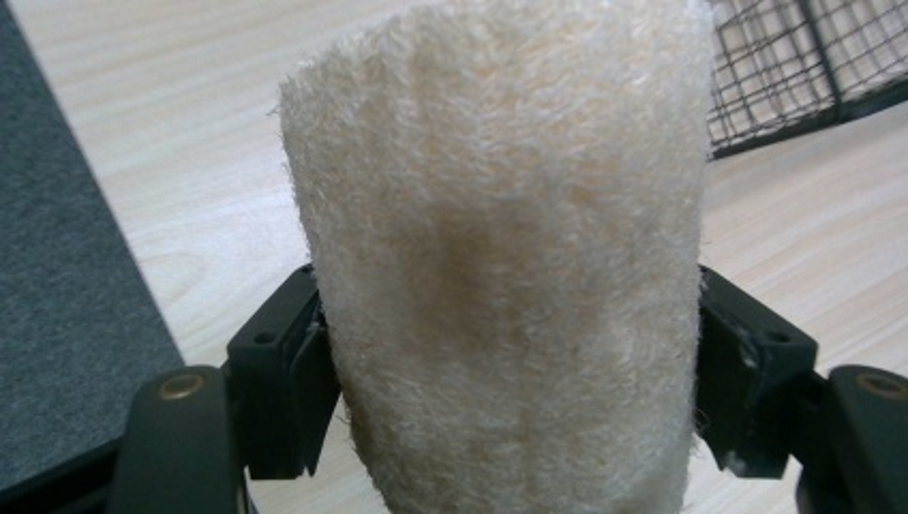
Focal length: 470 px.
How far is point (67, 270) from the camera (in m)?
0.761
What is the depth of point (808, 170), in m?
0.229
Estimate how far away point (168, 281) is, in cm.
17.9
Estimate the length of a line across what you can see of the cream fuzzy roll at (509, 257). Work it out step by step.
True size ≈ 5.3 cm
Edges: (313, 257), (697, 257)
Size in the image = 697 - 313 = 384 px
